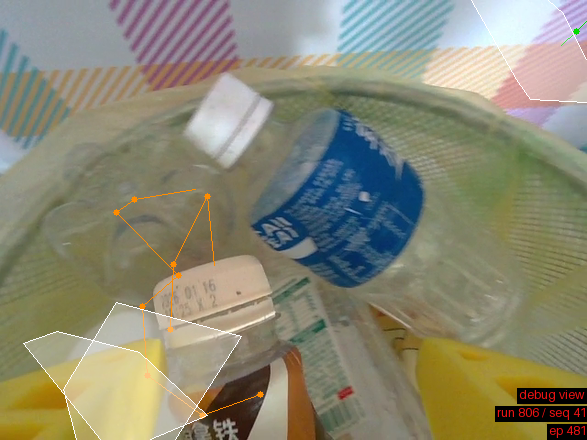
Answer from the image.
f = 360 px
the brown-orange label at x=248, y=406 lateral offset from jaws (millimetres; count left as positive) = 11
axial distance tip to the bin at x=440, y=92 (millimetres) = 94
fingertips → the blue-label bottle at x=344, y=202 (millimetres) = 57
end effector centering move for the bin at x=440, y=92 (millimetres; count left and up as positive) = (-65, 55)
